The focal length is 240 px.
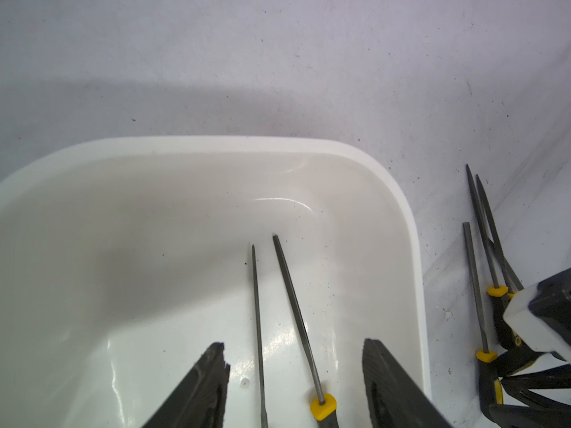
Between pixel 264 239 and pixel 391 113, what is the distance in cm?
14.4

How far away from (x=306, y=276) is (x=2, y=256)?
141 mm

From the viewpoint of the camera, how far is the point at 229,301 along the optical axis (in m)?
0.148

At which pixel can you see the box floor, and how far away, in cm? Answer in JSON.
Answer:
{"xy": [121, 277], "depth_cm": 12.7}

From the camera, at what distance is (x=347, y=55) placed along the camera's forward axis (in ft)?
0.600

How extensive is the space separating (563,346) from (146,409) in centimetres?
25.4

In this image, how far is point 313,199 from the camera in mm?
169

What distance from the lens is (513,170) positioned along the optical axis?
26.1cm

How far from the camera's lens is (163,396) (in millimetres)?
134

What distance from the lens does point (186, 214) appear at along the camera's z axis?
0.139m

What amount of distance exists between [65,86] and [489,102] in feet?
1.141

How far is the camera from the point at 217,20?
0.148 meters

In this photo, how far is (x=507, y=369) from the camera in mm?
220

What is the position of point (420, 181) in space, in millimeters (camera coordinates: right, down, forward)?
(118, -27, 210)

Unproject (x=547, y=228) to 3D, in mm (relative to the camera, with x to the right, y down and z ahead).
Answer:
(315, 16, 286)

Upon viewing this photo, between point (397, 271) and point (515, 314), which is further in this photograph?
point (515, 314)

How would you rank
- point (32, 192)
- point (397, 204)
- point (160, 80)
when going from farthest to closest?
point (160, 80), point (397, 204), point (32, 192)

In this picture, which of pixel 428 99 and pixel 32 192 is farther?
pixel 428 99
